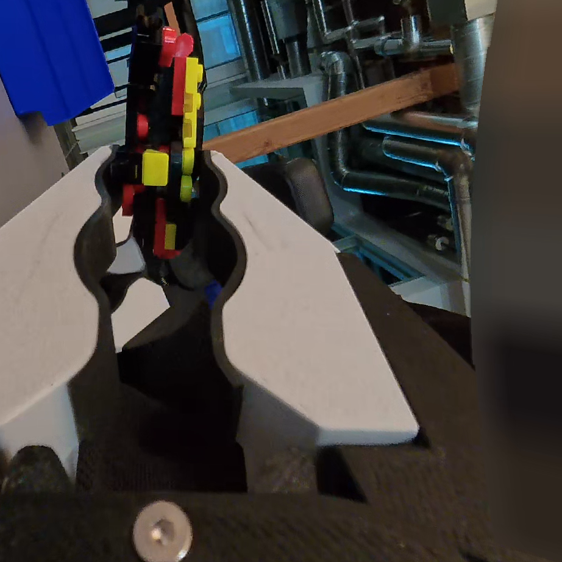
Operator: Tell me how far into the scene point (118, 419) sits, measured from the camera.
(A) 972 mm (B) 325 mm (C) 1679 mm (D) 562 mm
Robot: (B) 325 mm
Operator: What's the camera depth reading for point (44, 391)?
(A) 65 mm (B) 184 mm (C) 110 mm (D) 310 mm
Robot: (A) 65 mm
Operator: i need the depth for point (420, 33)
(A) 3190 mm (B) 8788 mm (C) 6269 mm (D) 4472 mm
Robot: (A) 3190 mm
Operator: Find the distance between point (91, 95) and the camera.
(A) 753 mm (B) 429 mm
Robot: (B) 429 mm
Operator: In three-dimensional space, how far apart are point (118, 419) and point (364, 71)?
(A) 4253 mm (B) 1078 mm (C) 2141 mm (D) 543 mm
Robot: (A) 4253 mm
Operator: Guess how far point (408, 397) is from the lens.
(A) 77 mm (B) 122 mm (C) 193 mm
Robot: (A) 77 mm
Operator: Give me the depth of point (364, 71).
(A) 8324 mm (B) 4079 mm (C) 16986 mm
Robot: (B) 4079 mm
